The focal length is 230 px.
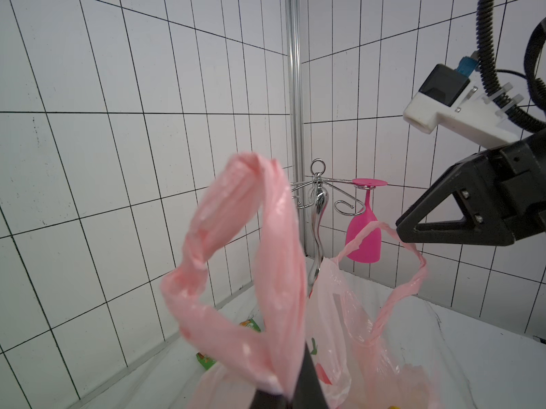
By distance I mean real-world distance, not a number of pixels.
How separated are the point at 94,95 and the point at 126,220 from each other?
8.33 inches

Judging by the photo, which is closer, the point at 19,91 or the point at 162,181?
the point at 19,91

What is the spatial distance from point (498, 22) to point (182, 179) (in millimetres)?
692

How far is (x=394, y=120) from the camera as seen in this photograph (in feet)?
1.884

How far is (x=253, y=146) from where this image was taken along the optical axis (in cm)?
66.4

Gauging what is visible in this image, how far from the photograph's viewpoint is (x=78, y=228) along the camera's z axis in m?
0.412

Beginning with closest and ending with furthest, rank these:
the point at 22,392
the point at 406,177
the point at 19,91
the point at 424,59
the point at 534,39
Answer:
1. the point at 534,39
2. the point at 19,91
3. the point at 22,392
4. the point at 424,59
5. the point at 406,177

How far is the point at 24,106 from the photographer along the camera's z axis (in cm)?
34.9

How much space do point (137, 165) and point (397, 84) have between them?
2.015 feet

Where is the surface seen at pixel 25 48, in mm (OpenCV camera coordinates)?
(-352, -207, 343)

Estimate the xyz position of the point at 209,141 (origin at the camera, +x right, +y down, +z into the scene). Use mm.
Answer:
(-153, -142, 565)

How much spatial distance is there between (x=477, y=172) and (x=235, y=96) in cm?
55.3

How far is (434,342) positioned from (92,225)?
68.7 centimetres

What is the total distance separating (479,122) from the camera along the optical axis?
0.542 ft

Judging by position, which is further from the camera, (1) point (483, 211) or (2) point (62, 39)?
(2) point (62, 39)

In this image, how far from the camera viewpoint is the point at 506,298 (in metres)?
0.502

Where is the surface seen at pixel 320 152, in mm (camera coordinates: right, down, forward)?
(156, -159, 746)

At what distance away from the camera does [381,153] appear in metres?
0.618

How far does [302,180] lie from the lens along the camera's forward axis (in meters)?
0.813

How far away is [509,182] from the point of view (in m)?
0.155

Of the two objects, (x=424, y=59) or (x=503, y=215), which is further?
(x=424, y=59)

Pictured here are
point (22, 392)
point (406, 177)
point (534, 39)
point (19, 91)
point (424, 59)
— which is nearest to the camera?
point (534, 39)

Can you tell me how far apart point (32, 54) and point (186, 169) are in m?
0.273
